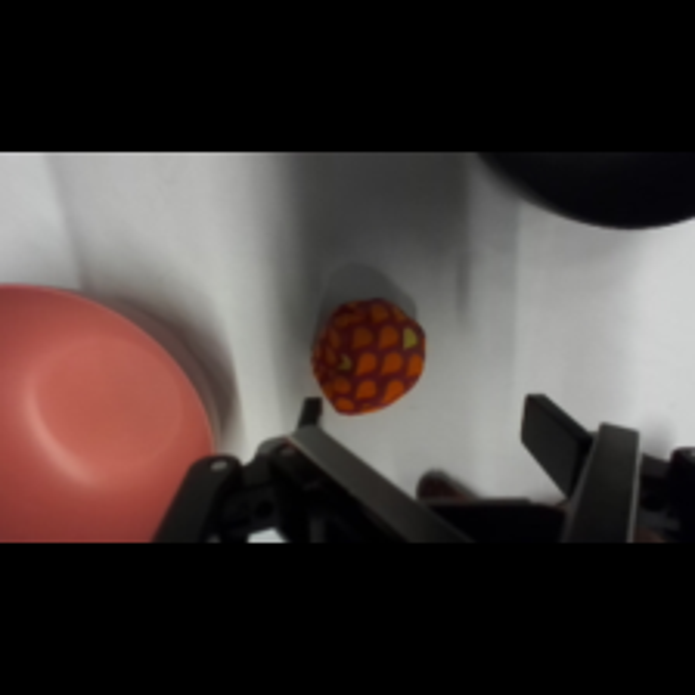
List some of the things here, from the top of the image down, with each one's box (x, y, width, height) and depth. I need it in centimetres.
1. black bowl: [484, 152, 211, 78]; 20.7 cm
2. pink bowl: [0, 285, 214, 258]; 25.3 cm
3. orange patterned ball: [313, 301, 112, 115]; 20.0 cm

